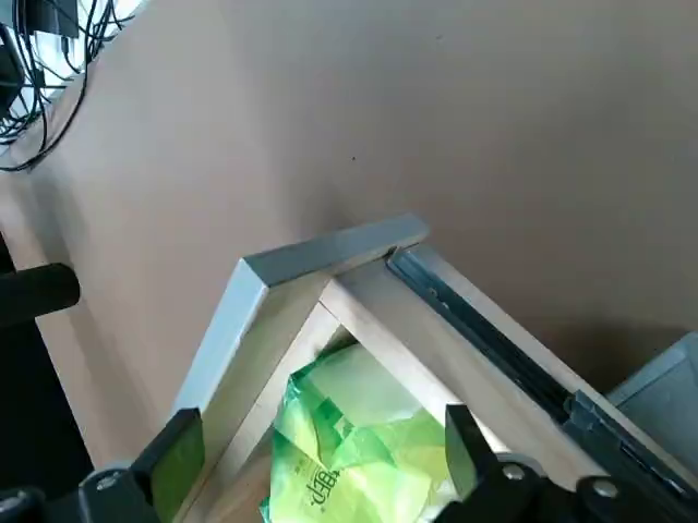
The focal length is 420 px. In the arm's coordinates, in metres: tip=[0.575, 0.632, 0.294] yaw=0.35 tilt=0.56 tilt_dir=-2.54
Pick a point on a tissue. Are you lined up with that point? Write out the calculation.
Tissue: pixel (350, 435)
Spot straight below the gripper: (384, 360)
Gap right in the picture ≈ -0.003 m
Gap up in the picture ≈ -0.026 m
Picture right, in the arm's axes = (cos(yaw), sin(yaw)) = (cos(0.35), sin(0.35)) = (0.939, 0.343)
Picture up, in the arm's axes = (-sin(yaw), cos(yaw)) = (-0.343, 0.939)
Move = gap right * picture right + gap up * picture up = -0.003 * (0.939, 0.343) + (-0.026) * (-0.343, 0.939) = (0.006, -0.025) m
Target = tip + move = (0.575, 0.632) + (0.006, -0.025) = (0.581, 0.607) m
Distance to move = sqrt(0.006^2 + (-0.025)^2) = 0.026 m
Lined up (within 0.02 m)? 0.026 >= 0.02, so no
